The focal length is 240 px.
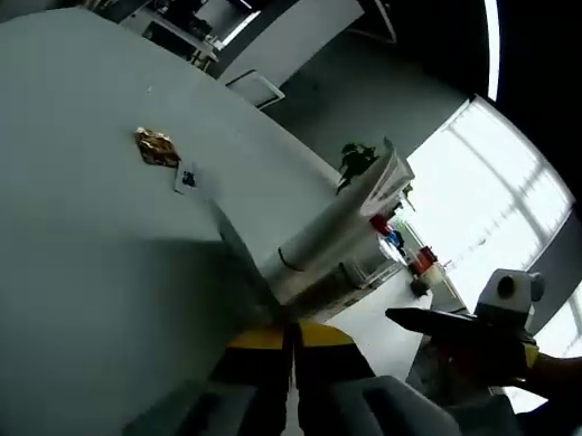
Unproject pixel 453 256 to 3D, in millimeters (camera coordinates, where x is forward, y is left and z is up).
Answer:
(1904, -1601, -383)

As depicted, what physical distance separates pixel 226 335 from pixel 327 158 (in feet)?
9.316

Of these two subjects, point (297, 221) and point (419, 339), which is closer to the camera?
point (297, 221)

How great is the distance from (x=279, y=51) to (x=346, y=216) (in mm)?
2904

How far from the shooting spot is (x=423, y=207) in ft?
7.157

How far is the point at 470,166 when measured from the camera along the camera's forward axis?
1918 millimetres

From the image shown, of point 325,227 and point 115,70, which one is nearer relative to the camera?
point 325,227

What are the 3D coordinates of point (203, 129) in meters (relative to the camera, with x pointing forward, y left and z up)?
(0.401, 0.164, 0.167)

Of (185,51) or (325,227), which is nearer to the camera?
(325,227)

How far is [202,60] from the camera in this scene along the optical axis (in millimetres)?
2419

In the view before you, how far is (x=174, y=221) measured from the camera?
20.2 cm

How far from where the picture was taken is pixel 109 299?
109mm

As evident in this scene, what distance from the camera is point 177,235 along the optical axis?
195 millimetres

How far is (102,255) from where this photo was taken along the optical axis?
12.3cm

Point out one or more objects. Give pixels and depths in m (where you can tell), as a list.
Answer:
- wide bright window [493, 188]
- potted plant [357, 159]: 0.970 m

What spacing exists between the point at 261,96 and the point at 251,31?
180.5 centimetres

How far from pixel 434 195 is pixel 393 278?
1.850 metres

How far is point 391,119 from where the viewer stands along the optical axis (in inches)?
96.44
